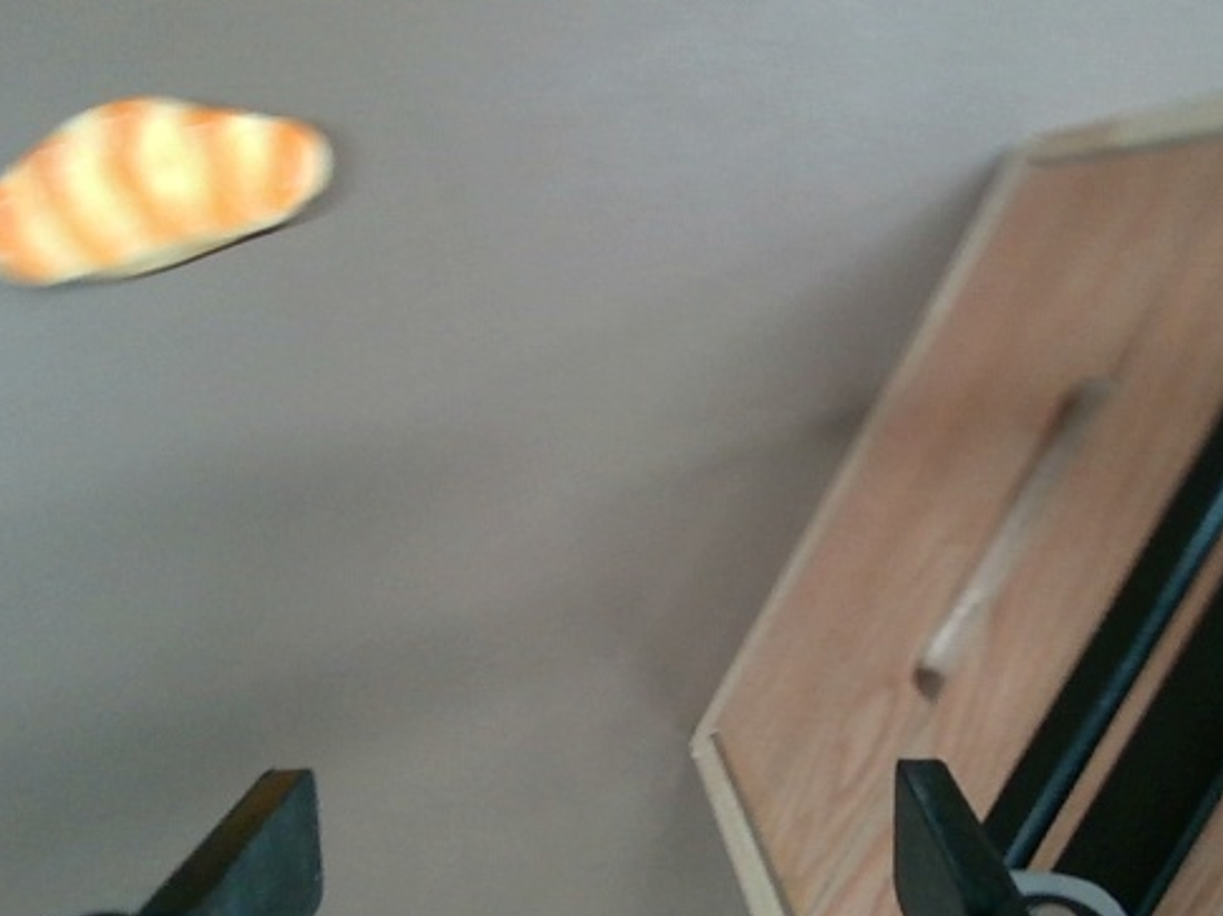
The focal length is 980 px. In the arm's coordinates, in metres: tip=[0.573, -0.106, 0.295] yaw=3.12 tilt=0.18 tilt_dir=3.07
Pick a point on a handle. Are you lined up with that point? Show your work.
Handle: at (1171, 584)
Spot straight below the gripper: (528, 426)
Error right in the picture ~ 0.125 m
Error up in the picture ~ 0.008 m, after correcting for the viewing angle (in raw pixels, the point is below the landing spot)
Picture right, in the arm's axes = (cos(yaw), sin(yaw)) = (cos(3.12), sin(3.12)) = (-1.000, 0.022)
Picture up, in the arm's axes = (-sin(yaw), cos(yaw)) = (-0.022, -1.000)
Move = error right * picture right + error up * picture up = 0.125 * (-1.000, 0.022) + 0.008 * (-0.022, -1.000) = (-0.125, -0.005) m
Target = tip + move = (0.573, -0.106) + (-0.125, -0.005) = (0.448, -0.111) m
Distance to move = sqrt((-0.125)**2 + (-0.005)**2) = 0.125 m
Lined up (within 0.02 m)? 0.125 >= 0.02, so no
